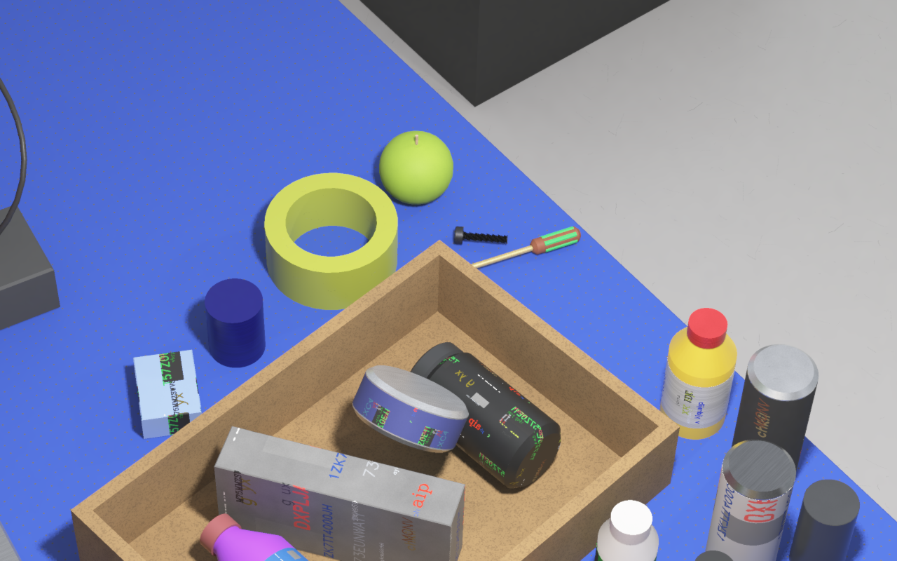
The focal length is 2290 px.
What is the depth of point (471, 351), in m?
1.870
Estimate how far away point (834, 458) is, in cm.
280.2
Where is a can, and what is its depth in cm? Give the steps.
Pixel: (752, 501)
Endpoints: (717, 492), (787, 509)
Size in pixels = sqrt((787 - 717)^2 + (509 - 492)^2) = 72 px
True size: about 5.1 cm
Depth = focal length * true size / size in pixels = 2290 * 5.1 / 72 = 162.2 cm
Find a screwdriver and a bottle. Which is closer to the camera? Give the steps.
Screwdriver: at (539, 245), depth: about 193.2 cm
Bottle: at (628, 534), depth: about 165.1 cm
Depths: 165.1 < 193.2
Closer: bottle
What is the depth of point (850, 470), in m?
2.791
